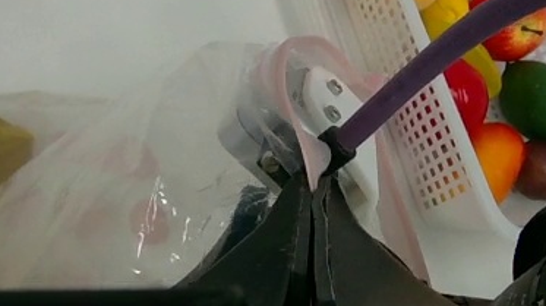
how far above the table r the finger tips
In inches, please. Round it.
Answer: The drop is 9 inches.
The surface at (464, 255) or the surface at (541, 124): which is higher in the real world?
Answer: The surface at (541, 124) is higher.
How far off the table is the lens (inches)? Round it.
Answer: The camera is at 14 inches.
